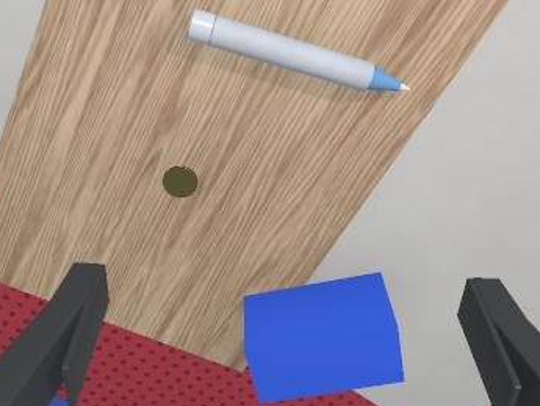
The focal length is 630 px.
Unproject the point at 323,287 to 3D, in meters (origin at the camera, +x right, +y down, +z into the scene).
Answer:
(0.038, 0.060, 0.449)

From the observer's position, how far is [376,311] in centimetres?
41.8

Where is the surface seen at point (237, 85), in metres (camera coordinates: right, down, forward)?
(-0.020, -0.070, 0.376)

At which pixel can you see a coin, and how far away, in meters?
(180, 181), 0.405 meters

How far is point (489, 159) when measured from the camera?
0.411 metres

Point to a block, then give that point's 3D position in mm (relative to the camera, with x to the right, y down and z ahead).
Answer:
(321,339), at (33, 88, 405)

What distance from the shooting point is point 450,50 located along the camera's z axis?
37.2 cm

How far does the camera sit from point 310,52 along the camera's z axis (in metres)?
0.353

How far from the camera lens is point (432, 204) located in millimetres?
427

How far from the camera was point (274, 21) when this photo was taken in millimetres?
358

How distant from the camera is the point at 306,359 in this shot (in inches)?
16.30

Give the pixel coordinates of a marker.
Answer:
[288, 52]

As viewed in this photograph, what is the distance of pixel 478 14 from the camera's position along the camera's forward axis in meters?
0.362
